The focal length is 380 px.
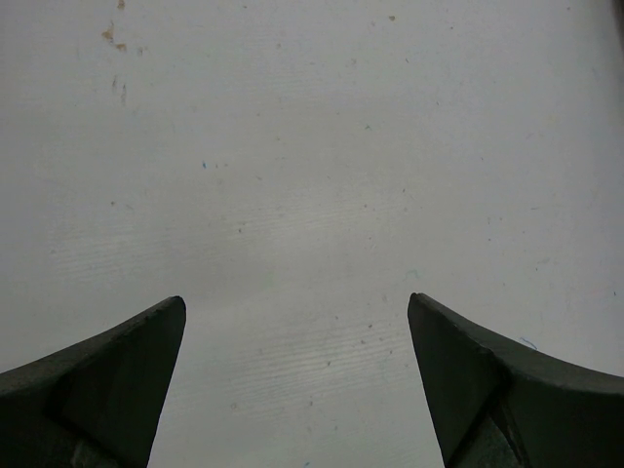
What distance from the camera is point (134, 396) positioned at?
10.4cm

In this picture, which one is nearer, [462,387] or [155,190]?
[462,387]

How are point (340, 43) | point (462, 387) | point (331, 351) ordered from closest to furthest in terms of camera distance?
point (462, 387), point (331, 351), point (340, 43)

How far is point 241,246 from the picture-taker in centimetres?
32.2

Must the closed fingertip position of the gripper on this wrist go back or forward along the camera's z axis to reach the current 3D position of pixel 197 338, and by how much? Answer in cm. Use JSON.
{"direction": "forward", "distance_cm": 15.6}

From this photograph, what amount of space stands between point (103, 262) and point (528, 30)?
0.51m

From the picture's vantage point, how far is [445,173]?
38.5cm

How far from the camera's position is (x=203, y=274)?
1.020 ft

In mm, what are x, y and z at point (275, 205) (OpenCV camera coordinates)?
(-38, -28, 333)

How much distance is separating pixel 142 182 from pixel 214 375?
16.6 cm

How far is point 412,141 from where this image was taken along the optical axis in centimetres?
37.9

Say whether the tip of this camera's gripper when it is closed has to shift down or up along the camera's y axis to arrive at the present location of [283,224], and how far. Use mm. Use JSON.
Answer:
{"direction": "up", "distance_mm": 35}

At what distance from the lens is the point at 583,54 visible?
18.04 inches

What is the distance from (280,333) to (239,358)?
1.52 inches

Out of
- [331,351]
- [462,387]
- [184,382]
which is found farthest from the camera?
[331,351]

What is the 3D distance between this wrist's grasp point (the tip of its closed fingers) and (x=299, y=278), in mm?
184

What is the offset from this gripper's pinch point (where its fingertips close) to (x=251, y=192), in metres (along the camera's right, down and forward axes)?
(-0.050, -0.063, 0.181)

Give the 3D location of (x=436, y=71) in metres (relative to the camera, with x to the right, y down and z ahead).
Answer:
(0.124, -0.174, 0.396)

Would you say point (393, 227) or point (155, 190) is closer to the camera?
point (155, 190)

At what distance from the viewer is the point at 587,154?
44.2cm

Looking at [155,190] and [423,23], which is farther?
[423,23]

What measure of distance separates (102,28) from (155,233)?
0.18 metres

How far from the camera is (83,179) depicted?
29.4cm

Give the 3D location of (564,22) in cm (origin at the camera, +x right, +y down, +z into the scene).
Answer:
(29.8, -25.9, 45.5)

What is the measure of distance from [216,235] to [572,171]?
1.318ft

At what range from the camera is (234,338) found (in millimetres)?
312

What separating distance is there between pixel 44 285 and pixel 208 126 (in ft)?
0.58
